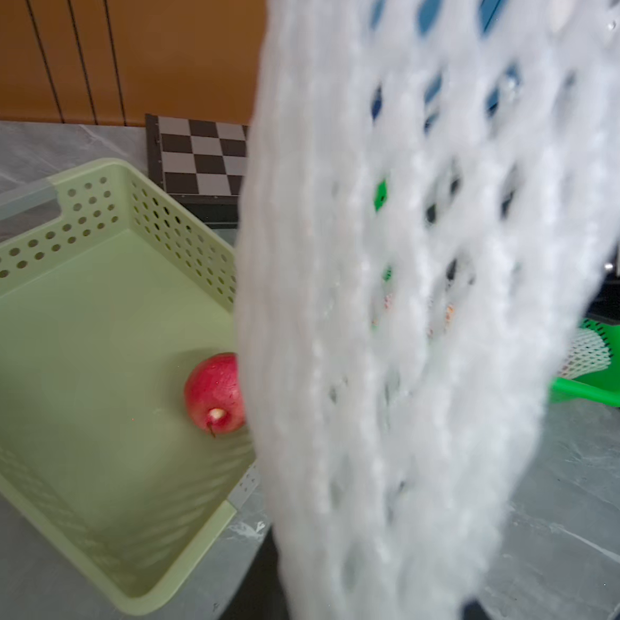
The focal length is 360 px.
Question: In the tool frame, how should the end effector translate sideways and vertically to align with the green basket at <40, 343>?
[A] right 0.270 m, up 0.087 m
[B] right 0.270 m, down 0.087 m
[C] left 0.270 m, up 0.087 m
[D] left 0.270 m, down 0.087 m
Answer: D

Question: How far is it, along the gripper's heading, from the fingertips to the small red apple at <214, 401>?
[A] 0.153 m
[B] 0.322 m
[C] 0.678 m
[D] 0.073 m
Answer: A

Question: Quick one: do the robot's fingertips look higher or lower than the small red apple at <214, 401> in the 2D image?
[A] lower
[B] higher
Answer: A

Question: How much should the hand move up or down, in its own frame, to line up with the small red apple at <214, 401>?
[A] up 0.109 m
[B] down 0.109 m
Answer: B

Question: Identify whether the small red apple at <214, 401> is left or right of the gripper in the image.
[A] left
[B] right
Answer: A

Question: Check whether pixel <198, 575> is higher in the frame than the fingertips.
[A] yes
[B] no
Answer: B

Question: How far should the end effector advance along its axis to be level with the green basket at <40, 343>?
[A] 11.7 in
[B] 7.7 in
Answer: B

